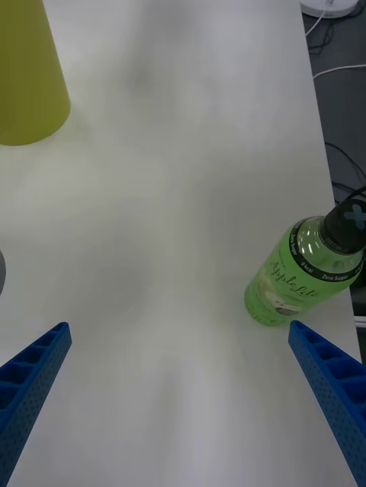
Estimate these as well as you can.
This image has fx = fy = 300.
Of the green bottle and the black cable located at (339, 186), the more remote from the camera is the black cable.
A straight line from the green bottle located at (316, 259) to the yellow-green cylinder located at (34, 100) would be four hundred thirty-seven millimetres long.
